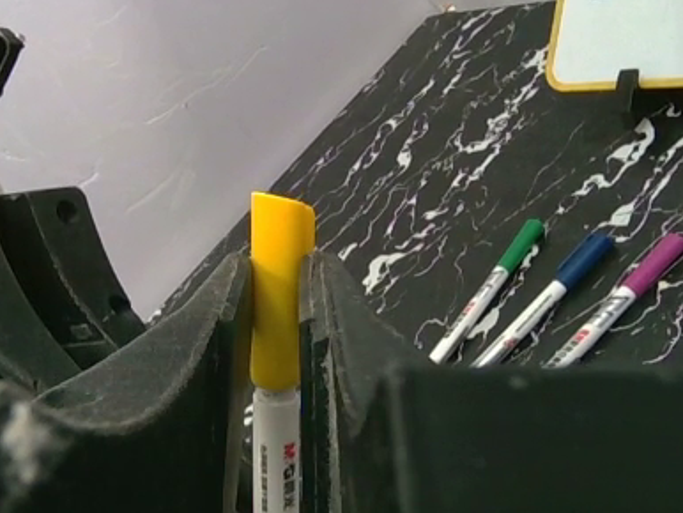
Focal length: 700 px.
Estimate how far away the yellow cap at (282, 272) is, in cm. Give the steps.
True span ≈ 4.0 cm
Opposite edges: (281, 390), (283, 199)
Apparent span = sqrt((283 - 281)^2 + (390 - 199)^2) = 191 px
Distance = focal length * true span / apparent span = 700 * 4.0 / 191 = 14.7 cm
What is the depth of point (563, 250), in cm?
44.3
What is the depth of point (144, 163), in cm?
73.7
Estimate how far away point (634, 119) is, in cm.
48.7
